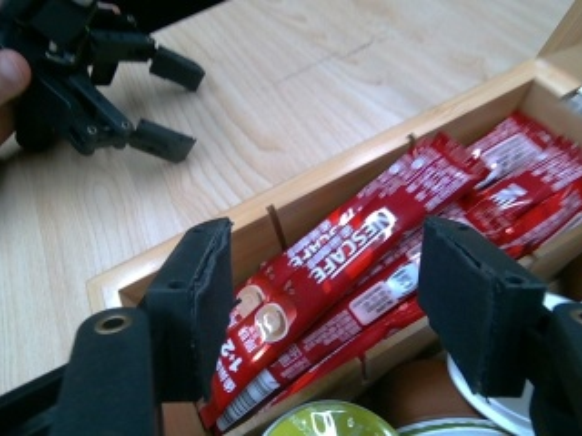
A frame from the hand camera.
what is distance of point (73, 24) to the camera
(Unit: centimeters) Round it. 23 cm.
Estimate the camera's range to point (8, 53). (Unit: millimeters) 226 mm.
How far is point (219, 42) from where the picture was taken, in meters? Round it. 0.37 m.
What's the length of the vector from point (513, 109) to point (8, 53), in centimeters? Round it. 28 cm.
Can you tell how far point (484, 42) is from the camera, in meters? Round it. 0.31 m.
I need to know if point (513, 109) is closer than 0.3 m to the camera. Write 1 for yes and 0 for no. 1
